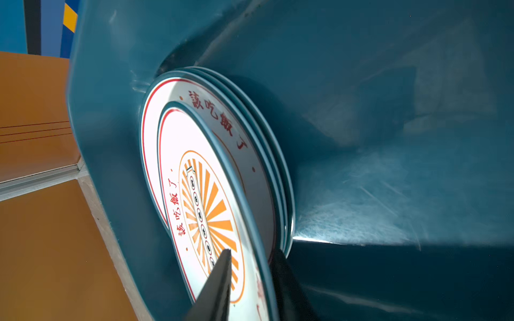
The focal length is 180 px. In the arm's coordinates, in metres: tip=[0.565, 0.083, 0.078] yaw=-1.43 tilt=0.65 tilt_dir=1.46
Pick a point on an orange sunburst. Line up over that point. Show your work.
Orange sunburst: at (195, 180)
Spot straight below the gripper: (269, 234)
Gap right in the image ≈ -0.071 m
Gap up in the image ≈ 0.013 m
Image right, in the arm's axes = (cos(yaw), sin(yaw)) = (cos(-1.43), sin(-1.43)) = (0.140, -0.990)
Image up, in the arm's axes = (-sin(yaw), cos(yaw)) = (0.990, 0.140)
Move = gap right * image right + gap up * image up = -0.071 * (0.140, -0.990) + 0.013 * (0.990, 0.140) = (0.003, 0.072) m
Target = tip + move = (0.565, 0.083) + (0.003, 0.072) = (0.568, 0.155) m
Distance to move = sqrt(0.003^2 + 0.072^2) = 0.072 m
Lined up before the move (within 0.02 m)? 0.072 >= 0.02, so no
